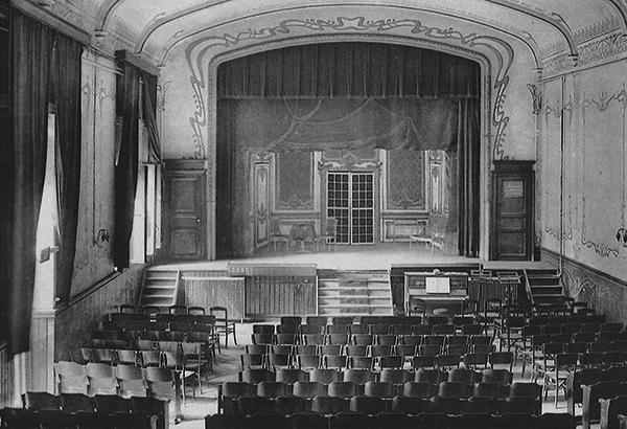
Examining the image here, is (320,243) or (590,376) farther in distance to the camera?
(320,243)

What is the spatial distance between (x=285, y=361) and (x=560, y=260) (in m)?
9.00

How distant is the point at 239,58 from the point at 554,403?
1203 centimetres

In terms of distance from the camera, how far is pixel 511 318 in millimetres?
13180

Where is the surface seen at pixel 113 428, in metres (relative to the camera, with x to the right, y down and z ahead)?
(-1.77, 1.89, 7.07)

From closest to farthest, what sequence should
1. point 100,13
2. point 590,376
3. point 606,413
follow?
1. point 606,413
2. point 590,376
3. point 100,13

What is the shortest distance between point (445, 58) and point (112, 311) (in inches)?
403

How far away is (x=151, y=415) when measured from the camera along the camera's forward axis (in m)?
7.29

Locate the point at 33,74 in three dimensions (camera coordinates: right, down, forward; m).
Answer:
(-3.55, -1.77, 10.13)

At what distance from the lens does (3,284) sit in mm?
9664

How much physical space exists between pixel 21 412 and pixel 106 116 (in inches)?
318

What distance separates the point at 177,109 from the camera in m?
19.1

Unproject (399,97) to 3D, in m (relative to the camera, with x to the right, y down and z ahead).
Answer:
(2.12, -2.87, 19.66)

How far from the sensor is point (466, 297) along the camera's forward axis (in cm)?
1551

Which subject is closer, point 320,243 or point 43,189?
point 43,189

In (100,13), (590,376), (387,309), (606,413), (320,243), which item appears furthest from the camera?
(320,243)

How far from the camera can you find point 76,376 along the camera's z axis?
970 cm

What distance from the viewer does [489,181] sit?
19625mm

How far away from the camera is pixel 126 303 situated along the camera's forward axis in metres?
15.8

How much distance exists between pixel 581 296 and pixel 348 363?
7269mm

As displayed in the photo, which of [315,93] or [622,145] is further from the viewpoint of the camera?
[315,93]

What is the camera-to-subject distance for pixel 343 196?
24.7m

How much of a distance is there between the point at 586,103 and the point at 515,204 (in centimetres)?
449
